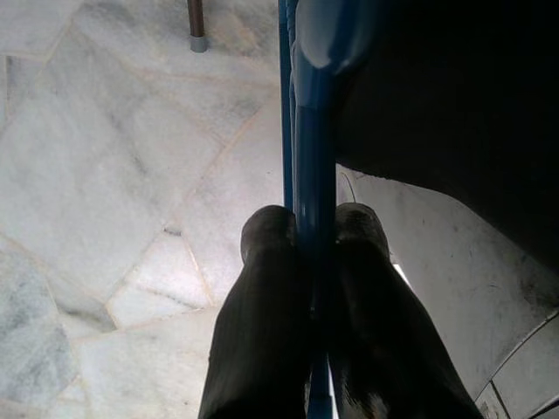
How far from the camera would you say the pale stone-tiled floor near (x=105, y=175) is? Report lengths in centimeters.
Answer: Its depth is about 59.4 centimeters.
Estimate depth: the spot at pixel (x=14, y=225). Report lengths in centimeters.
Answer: The camera is 62.3 centimeters from the spot at pixel (x=14, y=225).
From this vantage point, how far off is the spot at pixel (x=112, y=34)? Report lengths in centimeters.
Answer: 54.6 centimeters from the camera.
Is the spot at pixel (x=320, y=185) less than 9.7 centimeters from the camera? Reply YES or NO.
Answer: YES
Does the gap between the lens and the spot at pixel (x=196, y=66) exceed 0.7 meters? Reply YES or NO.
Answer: NO
